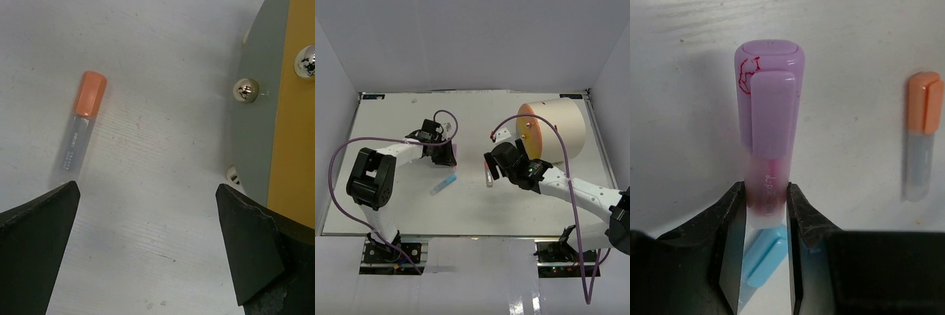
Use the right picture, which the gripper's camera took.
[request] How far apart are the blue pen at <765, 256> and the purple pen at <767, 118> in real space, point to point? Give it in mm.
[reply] 112
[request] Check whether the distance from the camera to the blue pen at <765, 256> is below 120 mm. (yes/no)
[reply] no
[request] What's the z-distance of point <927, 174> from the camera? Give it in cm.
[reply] 23
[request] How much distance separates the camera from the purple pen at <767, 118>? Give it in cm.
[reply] 10
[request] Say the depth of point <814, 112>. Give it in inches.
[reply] 7
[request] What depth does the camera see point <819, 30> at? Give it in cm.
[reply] 15
